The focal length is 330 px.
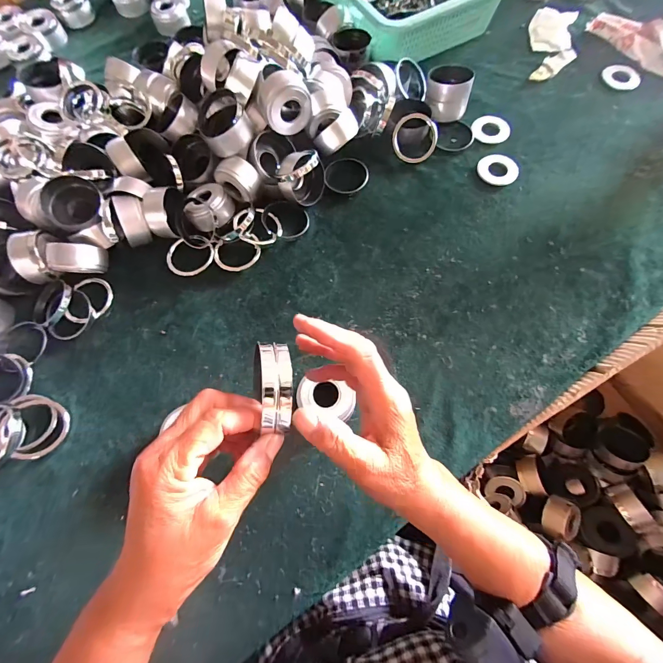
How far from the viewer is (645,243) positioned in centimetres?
45.3

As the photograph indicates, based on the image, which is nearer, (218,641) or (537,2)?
(218,641)

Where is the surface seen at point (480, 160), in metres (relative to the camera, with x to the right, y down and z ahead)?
(0.228, -0.263, 0.511)

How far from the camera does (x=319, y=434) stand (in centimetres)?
20.3

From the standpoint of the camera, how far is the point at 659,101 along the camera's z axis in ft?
1.734

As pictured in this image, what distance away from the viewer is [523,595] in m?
0.235

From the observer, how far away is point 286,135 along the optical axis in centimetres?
47.7

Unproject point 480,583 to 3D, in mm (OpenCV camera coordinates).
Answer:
(106, 179, 237)

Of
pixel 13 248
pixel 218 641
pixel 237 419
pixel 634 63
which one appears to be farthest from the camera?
pixel 634 63

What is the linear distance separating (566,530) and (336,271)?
0.548 metres

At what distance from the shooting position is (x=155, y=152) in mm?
527

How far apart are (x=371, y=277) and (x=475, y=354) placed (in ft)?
0.551

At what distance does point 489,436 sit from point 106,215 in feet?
1.794

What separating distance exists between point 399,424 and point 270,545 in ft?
0.801

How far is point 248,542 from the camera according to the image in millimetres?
360

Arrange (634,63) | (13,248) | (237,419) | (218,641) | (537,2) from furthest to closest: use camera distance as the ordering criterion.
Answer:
(537,2) > (634,63) > (13,248) > (218,641) > (237,419)

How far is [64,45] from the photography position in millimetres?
658

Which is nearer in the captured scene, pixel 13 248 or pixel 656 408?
pixel 13 248

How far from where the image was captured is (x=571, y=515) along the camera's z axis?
53.9 centimetres

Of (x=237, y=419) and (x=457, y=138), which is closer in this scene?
(x=237, y=419)

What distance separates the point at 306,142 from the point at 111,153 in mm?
280

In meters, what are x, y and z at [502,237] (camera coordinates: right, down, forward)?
(0.243, -0.133, 0.472)

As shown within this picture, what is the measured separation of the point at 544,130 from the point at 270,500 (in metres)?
0.657
